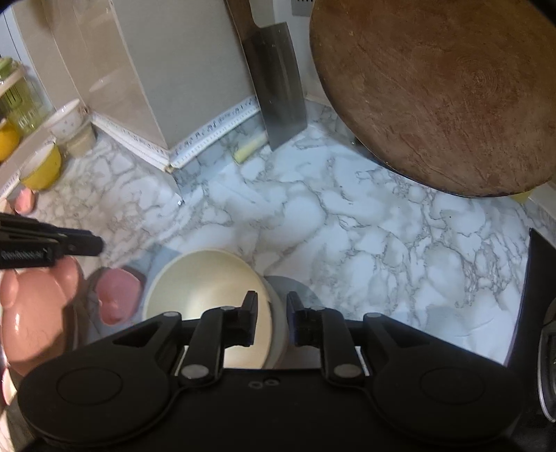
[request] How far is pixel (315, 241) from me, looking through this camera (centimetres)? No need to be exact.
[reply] 31 centimetres
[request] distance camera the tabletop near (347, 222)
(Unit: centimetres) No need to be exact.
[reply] 31 centimetres
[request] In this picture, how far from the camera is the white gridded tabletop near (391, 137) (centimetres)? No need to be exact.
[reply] I can't see the white gridded tabletop here.
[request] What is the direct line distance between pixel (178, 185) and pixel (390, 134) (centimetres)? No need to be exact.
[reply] 30 centimetres
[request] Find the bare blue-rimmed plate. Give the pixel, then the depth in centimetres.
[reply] The camera can't see the bare blue-rimmed plate from here.
